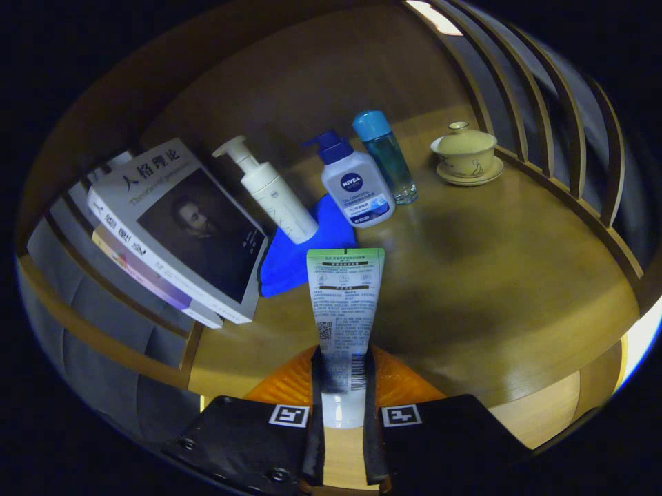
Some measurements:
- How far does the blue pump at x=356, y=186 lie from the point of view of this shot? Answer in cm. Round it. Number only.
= 22
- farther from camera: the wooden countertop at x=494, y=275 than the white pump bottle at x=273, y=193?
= No.
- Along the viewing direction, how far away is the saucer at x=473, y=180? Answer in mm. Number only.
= 208
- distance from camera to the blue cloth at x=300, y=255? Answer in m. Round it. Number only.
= 0.26
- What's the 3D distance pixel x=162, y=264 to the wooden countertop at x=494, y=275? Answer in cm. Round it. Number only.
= 30
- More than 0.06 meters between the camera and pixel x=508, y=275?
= Yes.
